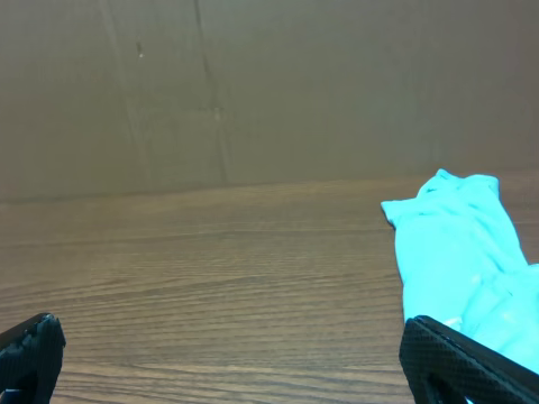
Q1. Which way is the blue fabric at (495, 296), left or right of the gripper jaws?
A1. right

Q2. Please estimate how far the blue fabric at (495, 296) lies ahead of the gripper tips along its pointing axis. Answer in centimetres. A rough figure will do.
A2. 18 centimeters

